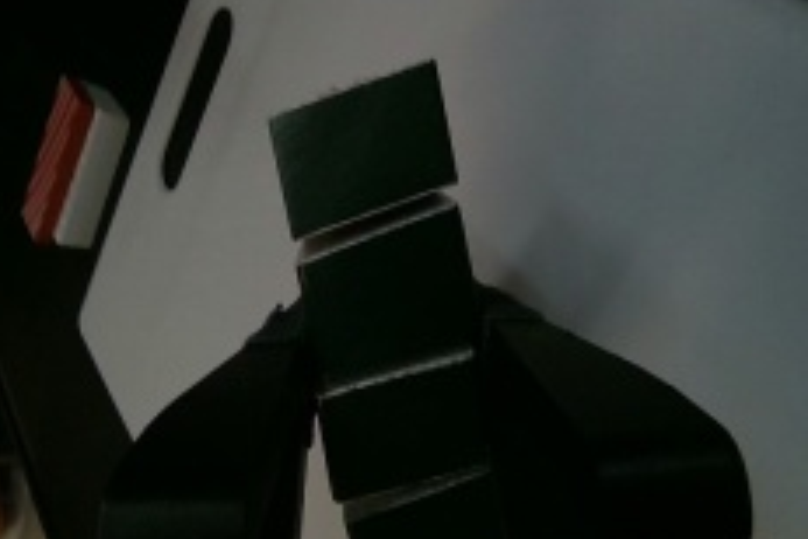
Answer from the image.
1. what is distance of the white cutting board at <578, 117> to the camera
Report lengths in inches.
7.2 inches.
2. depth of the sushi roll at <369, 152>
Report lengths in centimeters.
Somewhere near 11.2 centimeters.
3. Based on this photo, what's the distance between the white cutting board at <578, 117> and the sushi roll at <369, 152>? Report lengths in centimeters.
Close to 10.1 centimeters.
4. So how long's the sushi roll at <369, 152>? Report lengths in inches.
1.3 inches.
